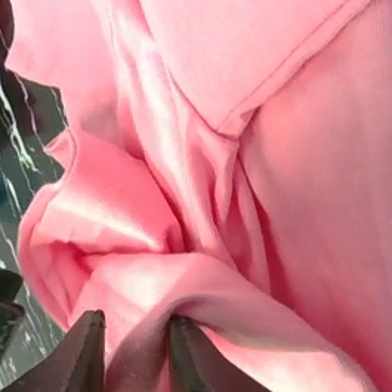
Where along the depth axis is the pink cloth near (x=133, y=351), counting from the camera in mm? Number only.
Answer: 142
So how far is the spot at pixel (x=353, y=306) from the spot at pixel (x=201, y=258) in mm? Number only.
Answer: 45
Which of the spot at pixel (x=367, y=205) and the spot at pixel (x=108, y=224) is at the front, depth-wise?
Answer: spot at pixel (x=367, y=205)
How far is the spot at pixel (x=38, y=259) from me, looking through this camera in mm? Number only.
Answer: 218
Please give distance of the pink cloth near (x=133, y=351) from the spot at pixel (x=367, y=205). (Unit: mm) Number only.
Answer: 69
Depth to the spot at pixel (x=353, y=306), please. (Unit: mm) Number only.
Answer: 163
